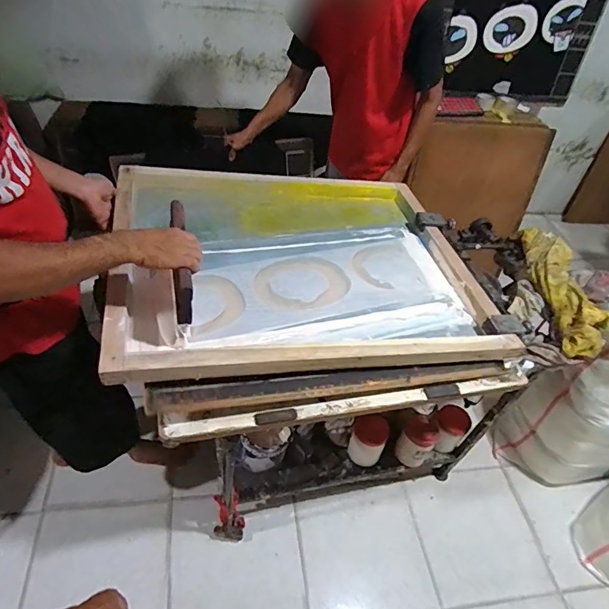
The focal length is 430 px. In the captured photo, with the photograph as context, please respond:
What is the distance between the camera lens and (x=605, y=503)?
60.53 inches

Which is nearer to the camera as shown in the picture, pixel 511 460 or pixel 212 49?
pixel 511 460

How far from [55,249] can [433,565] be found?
1.433m

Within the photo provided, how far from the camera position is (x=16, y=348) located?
0.857 metres

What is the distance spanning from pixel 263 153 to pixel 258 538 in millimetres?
1442

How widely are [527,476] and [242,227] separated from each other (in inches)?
54.87

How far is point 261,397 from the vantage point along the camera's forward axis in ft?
2.708

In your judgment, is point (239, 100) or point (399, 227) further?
point (239, 100)

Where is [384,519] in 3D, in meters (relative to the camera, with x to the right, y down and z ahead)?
(0.270, 0.734, 1.475)

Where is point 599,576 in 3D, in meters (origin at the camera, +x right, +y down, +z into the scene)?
(0.953, 0.884, 1.440)

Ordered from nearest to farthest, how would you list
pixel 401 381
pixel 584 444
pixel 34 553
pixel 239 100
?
pixel 401 381, pixel 34 553, pixel 584 444, pixel 239 100

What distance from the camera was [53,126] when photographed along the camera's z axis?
2108 millimetres

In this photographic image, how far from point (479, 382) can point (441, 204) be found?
1358 mm

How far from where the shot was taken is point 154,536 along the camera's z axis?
135.3cm

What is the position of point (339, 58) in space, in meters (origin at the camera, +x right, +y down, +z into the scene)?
(0.119, -0.850, 1.477)

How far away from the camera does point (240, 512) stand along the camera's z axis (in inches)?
55.74

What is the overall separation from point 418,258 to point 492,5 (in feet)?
4.840

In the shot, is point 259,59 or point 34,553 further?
point 259,59

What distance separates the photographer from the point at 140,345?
801 mm

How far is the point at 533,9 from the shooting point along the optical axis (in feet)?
6.420

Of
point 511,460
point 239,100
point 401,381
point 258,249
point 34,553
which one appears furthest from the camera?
point 239,100

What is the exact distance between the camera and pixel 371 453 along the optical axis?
1.395 metres

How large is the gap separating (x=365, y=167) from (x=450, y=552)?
1388 millimetres
